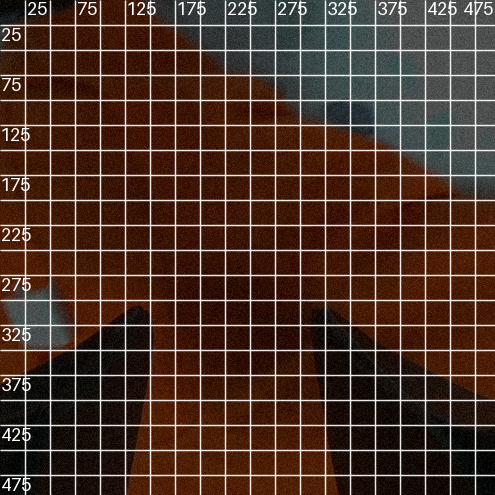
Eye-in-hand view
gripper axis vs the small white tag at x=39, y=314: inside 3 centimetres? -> no
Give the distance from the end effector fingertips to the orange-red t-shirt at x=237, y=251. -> approximately 2.2 centimetres
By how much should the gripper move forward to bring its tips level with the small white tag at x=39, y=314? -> approximately 1.0 centimetres
